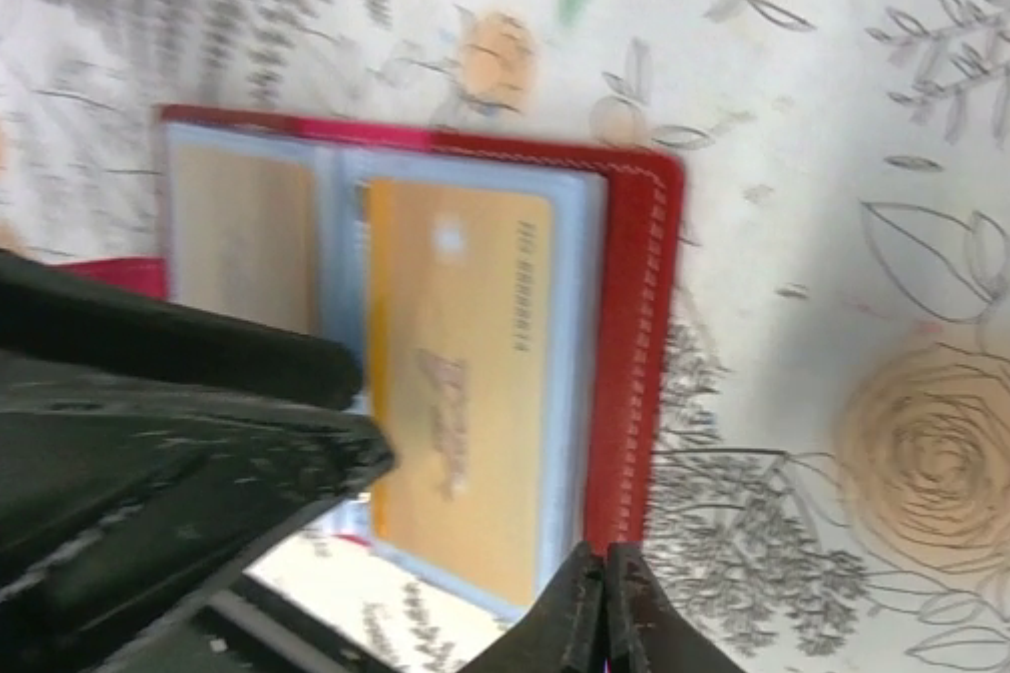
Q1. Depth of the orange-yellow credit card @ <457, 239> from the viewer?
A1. 18.2 cm

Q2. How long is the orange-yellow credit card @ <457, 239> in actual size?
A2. 8.9 cm

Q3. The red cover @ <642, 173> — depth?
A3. 16.1 cm

